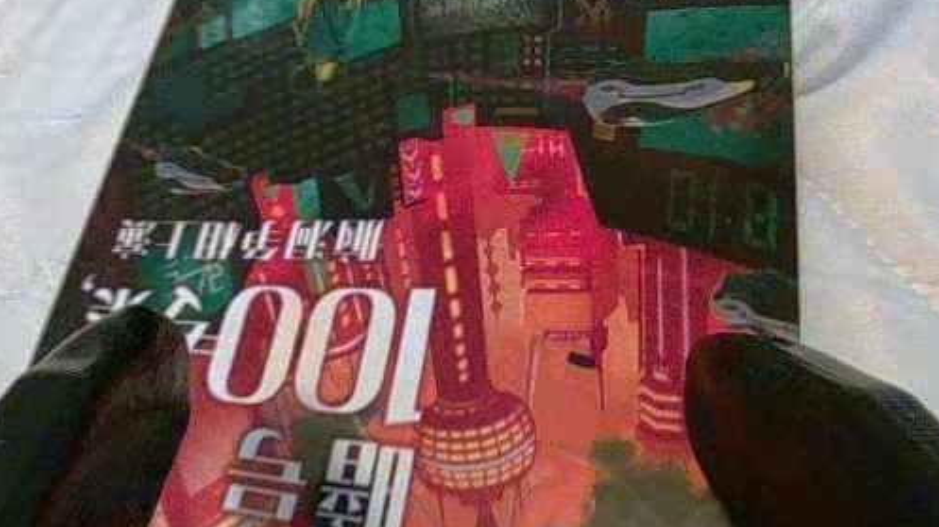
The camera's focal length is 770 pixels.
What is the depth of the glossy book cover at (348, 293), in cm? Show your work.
Actual span ≈ 13.7 cm
Endpoints: (60, 299), (795, 284)
Span in the image = sqrt((795 - 60)^2 + (299 - 284)^2) = 735 px
Distance from the camera = focal length * actual span / span in the image = 770 * 13.7 / 735 = 14.4 cm
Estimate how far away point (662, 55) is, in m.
0.14
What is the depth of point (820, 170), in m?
0.12
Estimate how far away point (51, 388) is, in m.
0.07
